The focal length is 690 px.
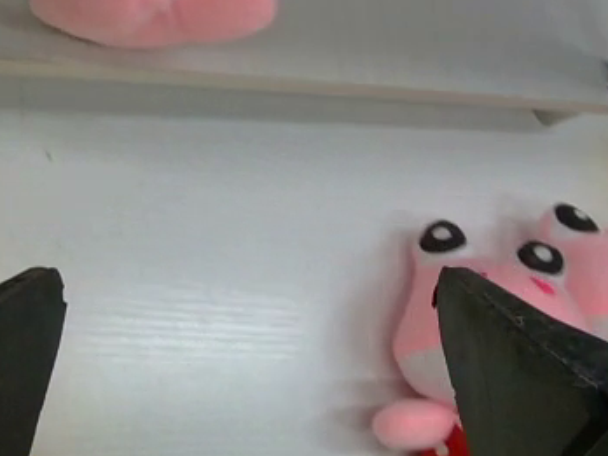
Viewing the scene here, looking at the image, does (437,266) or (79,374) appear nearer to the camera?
(79,374)

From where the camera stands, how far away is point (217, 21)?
0.839 ft

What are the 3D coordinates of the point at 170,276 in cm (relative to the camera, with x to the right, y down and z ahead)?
(-6.8, 2.5, 34.8)

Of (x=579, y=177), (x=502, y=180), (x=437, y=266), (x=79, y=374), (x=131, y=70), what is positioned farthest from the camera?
(x=579, y=177)

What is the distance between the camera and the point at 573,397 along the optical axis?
0.086 metres

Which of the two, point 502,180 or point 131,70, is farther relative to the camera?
point 502,180

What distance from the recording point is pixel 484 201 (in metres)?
0.485

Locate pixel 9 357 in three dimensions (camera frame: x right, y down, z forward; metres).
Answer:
(-0.052, 0.023, 0.119)

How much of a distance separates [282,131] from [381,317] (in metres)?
0.126

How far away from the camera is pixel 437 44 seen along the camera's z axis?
1.295 ft

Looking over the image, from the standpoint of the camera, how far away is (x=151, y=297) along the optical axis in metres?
0.340

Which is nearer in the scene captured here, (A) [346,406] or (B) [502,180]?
(A) [346,406]

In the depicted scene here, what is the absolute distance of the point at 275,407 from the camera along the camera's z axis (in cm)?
36.5

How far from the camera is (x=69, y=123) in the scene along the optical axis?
0.335 metres

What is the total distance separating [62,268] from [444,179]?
0.263 m

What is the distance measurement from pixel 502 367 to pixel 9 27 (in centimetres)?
23.5

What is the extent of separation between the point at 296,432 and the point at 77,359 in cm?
12.4

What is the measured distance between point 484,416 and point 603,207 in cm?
48.9

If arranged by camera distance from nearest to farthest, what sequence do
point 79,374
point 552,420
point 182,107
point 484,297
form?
point 552,420 < point 484,297 < point 79,374 < point 182,107

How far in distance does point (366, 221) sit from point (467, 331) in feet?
0.964

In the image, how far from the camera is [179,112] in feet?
1.211

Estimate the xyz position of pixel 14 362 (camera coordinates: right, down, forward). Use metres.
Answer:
(-0.052, 0.024, 0.121)

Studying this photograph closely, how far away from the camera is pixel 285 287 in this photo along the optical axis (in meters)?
0.383
